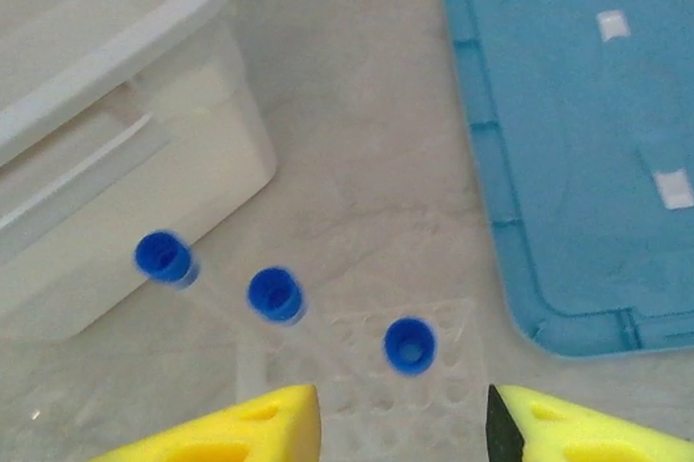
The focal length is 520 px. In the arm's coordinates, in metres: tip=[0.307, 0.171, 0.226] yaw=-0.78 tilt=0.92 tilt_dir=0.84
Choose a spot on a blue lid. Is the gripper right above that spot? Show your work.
Blue lid: at (163, 255)
Where the gripper would land: (427, 450)
Offset right in the image ≈ -0.080 m
Offset up in the image ≈ 0.052 m
Image right, in the arm's axes = (cos(yaw), sin(yaw)) = (cos(-0.78), sin(-0.78)) = (0.711, -0.703)
Image up, in the arm's axes = (-sin(yaw), cos(yaw)) = (0.703, 0.711)
Move = offset right × image right + offset up × image up = -0.080 × (0.711, -0.703) + 0.052 × (0.703, 0.711) = (-0.020, 0.093) m
Target = tip + move = (0.307, 0.171) + (-0.020, 0.093) = (0.287, 0.264) m
Length of the move = √((-0.020)² + 0.093²) = 0.095 m
Lined up (within 0.02 m)? 0.095 ≥ 0.02, so no
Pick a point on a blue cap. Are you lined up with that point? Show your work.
Blue cap: at (408, 339)
Where the gripper would land: (427, 450)
Offset right in the image ≈ -0.001 m
Offset up in the image ≈ 0.025 m
Image right, in the arm's axes = (cos(yaw), sin(yaw)) = (cos(-0.78), sin(-0.78)) = (0.711, -0.703)
Image up, in the arm's axes = (-sin(yaw), cos(yaw)) = (0.703, 0.711)
Move = offset right × image right + offset up × image up = -0.001 × (0.711, -0.703) + 0.025 × (0.703, 0.711) = (0.017, 0.018) m
Target = tip + move = (0.307, 0.171) + (0.017, 0.018) = (0.324, 0.189) m
Length of the move = √(0.017² + 0.018²) = 0.025 m
Lined up (within 0.02 m)? 0.025 ≥ 0.02, so no
